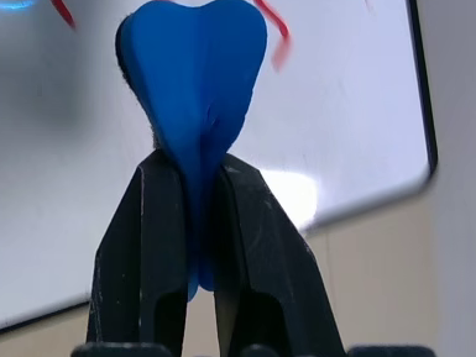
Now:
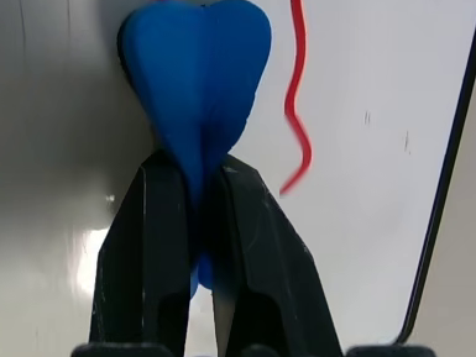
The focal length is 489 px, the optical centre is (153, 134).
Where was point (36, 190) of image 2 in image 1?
[79, 95]
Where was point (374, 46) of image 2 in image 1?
out of view
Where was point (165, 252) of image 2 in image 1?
on the gripper
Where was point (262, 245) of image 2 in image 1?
on the gripper
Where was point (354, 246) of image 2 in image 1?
[342, 91]
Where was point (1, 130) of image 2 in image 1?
[45, 57]
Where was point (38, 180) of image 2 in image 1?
[79, 88]
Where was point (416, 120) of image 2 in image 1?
out of view
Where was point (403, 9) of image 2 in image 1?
out of view
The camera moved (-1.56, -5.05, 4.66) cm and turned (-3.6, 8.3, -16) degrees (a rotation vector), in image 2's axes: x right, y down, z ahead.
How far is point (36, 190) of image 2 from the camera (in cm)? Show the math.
Match in image 1: (79, 95)
Lens distortion: small
Without the rotation = (79, 95) rotated by (3.6, -8.3, 16) degrees = (23, 33)
Disparity in y = 33 - 190 = -157 px
Pixels from centre = 33 - 134 = -101 px
Depth = (focal length * move down - pixels from centre * move ahead) / disparity = (489 * (-5.05) - (-101) * 4.66) / (-157) = (-2469.45 - (-470.66)) / (-157) = -1998.79 / (-157) = 12.7 cm
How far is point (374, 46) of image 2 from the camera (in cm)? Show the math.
Match in image 1: out of view, so can't triangulate
Estimated depth ≈ 14.7 cm
